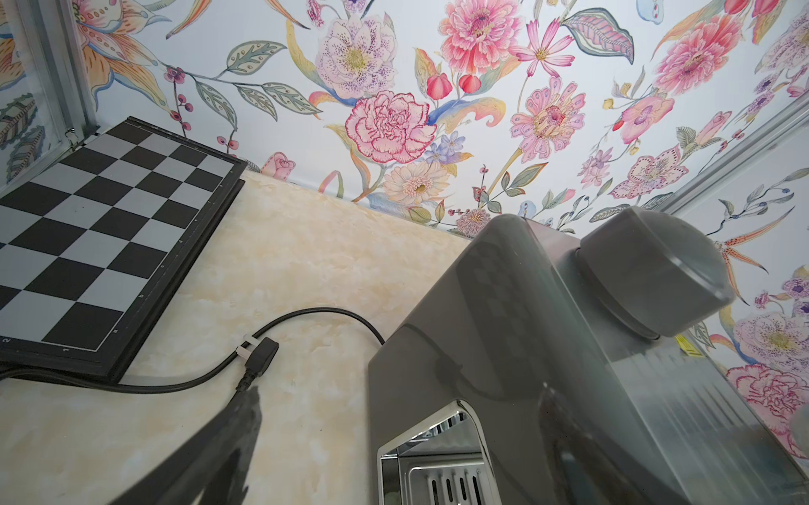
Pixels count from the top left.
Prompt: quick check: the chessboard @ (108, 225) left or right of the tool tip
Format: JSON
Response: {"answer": "left"}

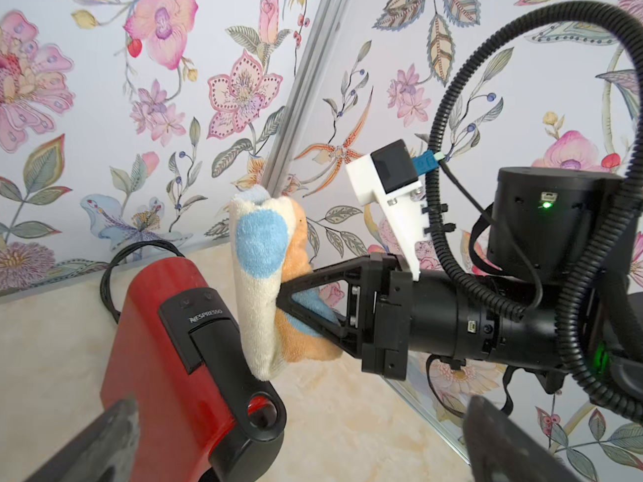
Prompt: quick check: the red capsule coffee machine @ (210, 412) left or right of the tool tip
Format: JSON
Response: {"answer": "left"}

